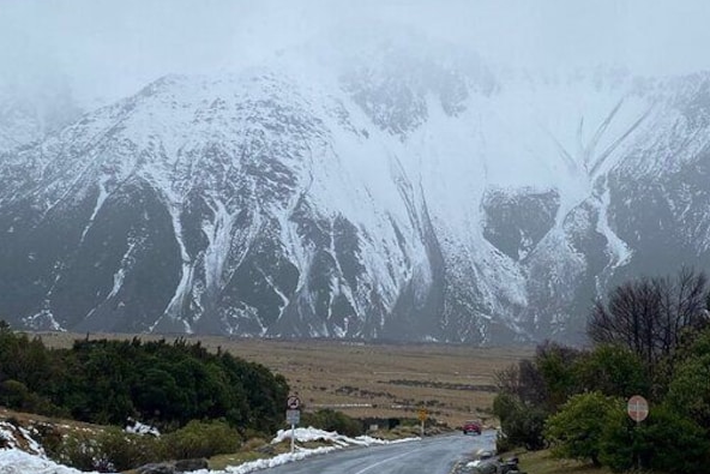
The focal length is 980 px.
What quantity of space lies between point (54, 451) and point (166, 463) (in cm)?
368

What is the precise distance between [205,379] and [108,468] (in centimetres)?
2714

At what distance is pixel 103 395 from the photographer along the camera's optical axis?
4816 centimetres

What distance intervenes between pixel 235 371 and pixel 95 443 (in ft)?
113

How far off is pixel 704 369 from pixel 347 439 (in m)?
35.3

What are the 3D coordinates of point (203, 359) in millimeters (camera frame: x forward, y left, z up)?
(60886, 9357, -7554)

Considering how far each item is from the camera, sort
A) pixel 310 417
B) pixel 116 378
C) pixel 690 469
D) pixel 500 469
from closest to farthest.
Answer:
pixel 690 469 → pixel 500 469 → pixel 116 378 → pixel 310 417

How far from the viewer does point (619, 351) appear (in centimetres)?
3443

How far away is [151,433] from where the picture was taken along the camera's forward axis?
45189 mm

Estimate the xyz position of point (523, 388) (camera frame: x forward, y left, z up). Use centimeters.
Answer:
(5894, -1013, -909)

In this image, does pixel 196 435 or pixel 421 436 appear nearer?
pixel 196 435

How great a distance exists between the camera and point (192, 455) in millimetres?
35749

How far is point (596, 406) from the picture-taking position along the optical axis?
94.5 ft

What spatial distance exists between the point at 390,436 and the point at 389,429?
6.48m

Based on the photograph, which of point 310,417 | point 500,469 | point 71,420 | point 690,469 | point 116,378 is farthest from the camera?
point 310,417

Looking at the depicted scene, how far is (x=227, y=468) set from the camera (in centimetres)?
3212

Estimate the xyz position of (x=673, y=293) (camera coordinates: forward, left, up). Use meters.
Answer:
(50.43, -16.43, -2.91)

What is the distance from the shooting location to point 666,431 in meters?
25.4

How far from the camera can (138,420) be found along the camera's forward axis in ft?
163

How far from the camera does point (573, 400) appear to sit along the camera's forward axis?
30.2 metres

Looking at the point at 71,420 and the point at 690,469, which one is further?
the point at 71,420

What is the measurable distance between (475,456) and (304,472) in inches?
591

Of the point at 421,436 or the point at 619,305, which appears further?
the point at 421,436
